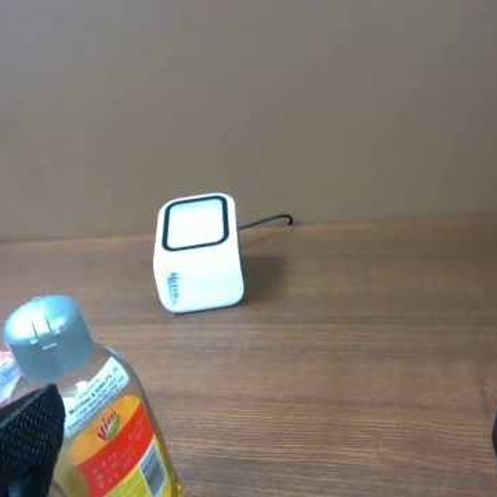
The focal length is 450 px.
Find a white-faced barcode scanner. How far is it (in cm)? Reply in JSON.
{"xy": [198, 269], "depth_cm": 45.3}
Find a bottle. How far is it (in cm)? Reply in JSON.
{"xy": [112, 454], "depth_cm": 19.9}
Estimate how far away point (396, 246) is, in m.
0.540
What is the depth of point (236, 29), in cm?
52.8
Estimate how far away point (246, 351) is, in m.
0.404
